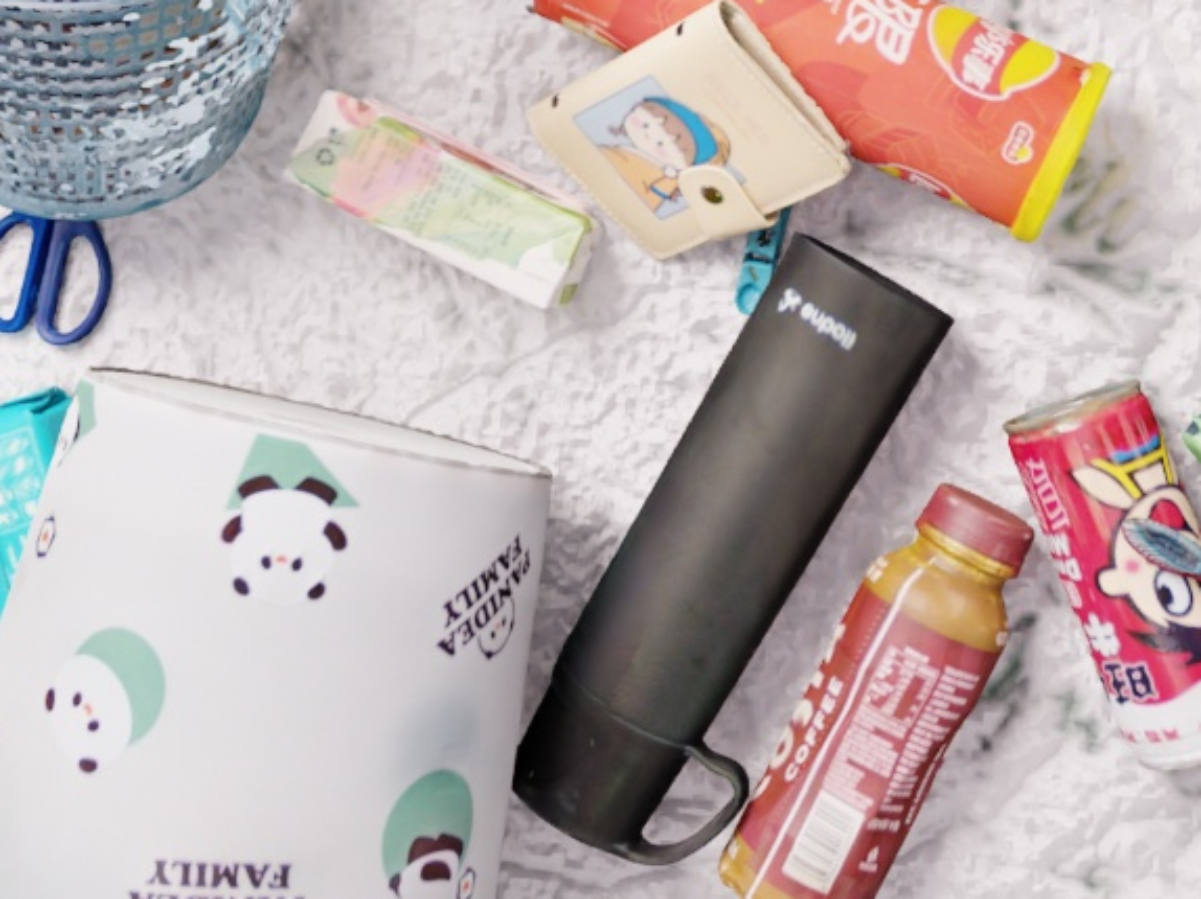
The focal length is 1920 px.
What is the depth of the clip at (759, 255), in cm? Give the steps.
Edges: (780, 212), (745, 314)
Actual size parallel to the image plane ≈ 4.3 cm
Apparent size = sqrt((780 - 745)^2 + (314 - 212)^2) = 108 px
Depth = focal length * actual size / apparent size = 1920 * 4.3 / 108 = 76.4 cm
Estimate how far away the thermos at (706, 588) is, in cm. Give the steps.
Edges: (854, 257), (594, 848)
Actual size parallel to the image plane ≈ 24.8 cm
Apparent size = sqrt((854 - 594)^2 + (848 - 257)^2) = 646 px
Depth = focal length * actual size / apparent size = 1920 * 24.8 / 646 = 73.7 cm
